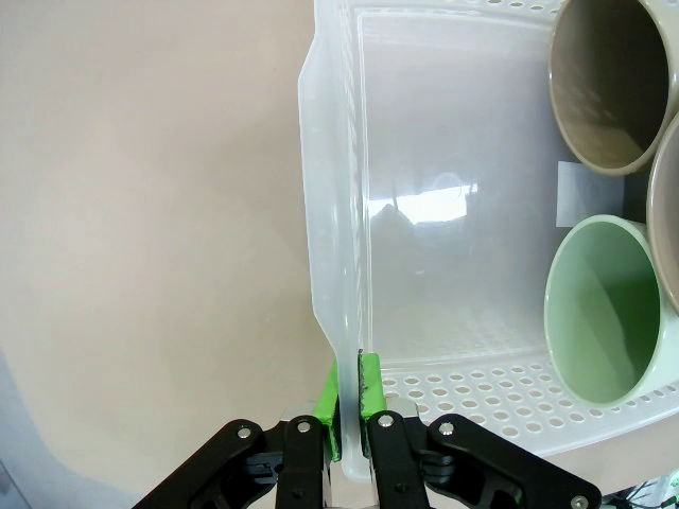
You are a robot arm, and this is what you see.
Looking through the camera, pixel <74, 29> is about 19 cm away.
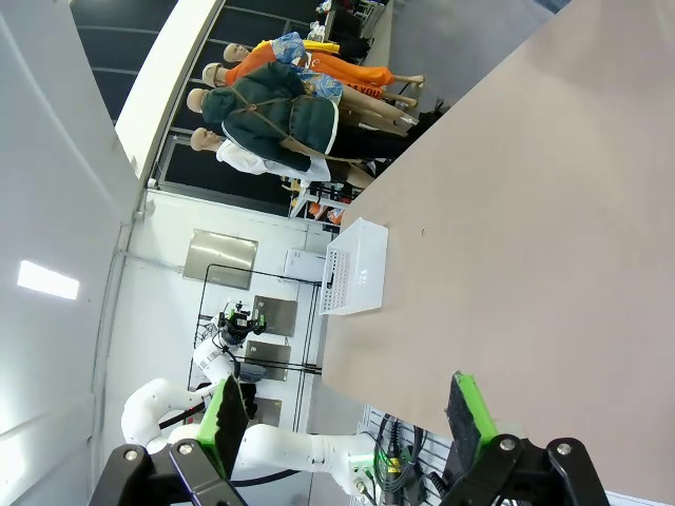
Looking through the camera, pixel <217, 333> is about 118 cm away.
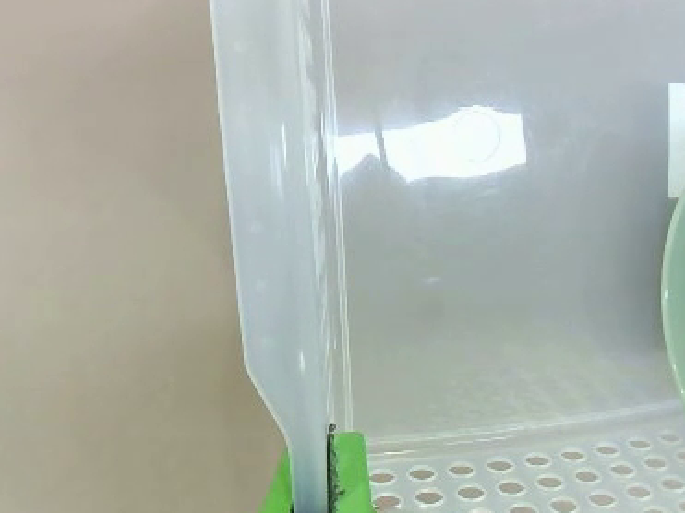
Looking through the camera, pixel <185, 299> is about 22 cm away.
